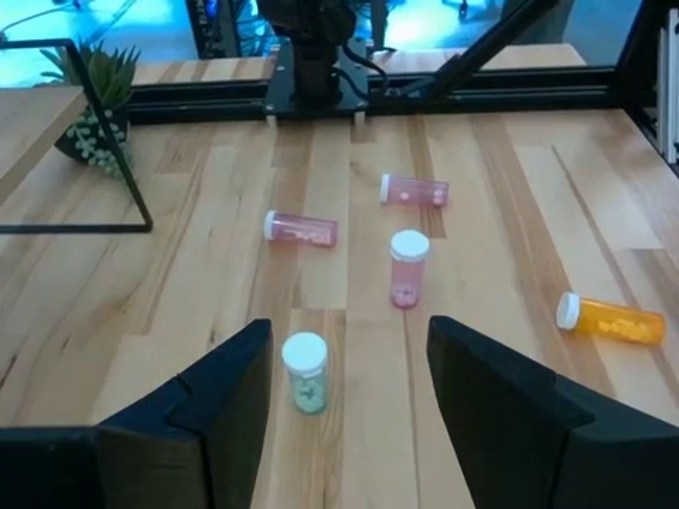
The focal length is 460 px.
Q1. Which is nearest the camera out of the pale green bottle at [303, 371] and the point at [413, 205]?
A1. the pale green bottle at [303, 371]

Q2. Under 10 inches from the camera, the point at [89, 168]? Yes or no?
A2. no

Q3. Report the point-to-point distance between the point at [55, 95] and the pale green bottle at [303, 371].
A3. approx. 10.6 inches

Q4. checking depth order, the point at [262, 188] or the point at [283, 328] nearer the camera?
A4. the point at [283, 328]

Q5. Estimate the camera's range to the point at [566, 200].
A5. approx. 17.7 inches

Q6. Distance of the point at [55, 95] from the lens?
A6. approx. 12.6 inches

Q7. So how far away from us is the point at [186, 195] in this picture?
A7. approx. 18.6 inches

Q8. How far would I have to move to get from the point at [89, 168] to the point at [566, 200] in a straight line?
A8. approx. 20.1 inches

